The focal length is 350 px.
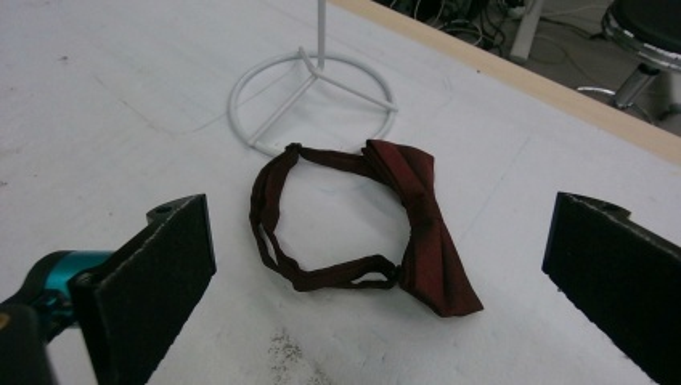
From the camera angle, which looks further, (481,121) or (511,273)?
(481,121)

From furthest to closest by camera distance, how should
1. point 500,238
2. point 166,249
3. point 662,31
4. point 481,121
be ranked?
1. point 662,31
2. point 481,121
3. point 500,238
4. point 166,249

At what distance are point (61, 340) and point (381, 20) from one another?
1.282 ft

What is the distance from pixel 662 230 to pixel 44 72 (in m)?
0.497

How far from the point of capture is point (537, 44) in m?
1.566

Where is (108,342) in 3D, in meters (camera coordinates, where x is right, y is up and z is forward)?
(-0.037, -0.024, 0.055)

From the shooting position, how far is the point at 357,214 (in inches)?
9.14

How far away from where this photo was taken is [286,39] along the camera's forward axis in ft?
1.141

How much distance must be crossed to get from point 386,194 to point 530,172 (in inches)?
4.47

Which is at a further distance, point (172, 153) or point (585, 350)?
point (172, 153)

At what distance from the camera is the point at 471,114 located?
0.295 metres

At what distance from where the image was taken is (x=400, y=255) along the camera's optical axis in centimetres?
21.6

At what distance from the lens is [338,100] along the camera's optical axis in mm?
298

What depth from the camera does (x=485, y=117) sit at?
29.3 centimetres

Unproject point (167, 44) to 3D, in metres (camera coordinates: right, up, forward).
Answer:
(-0.166, 0.143, 0.335)

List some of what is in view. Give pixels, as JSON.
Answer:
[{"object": "bow tie", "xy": [421, 223]}]

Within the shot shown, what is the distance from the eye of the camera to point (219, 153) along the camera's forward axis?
0.258 m
